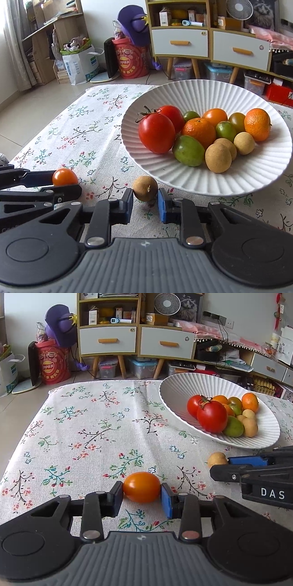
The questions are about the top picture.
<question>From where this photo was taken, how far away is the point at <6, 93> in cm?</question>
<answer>147.8 centimetres</answer>
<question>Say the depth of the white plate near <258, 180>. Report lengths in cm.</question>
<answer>11.7 centimetres</answer>
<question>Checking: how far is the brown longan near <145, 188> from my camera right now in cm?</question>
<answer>13.1 centimetres</answer>
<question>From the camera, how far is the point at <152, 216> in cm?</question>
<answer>15.2 centimetres</answer>
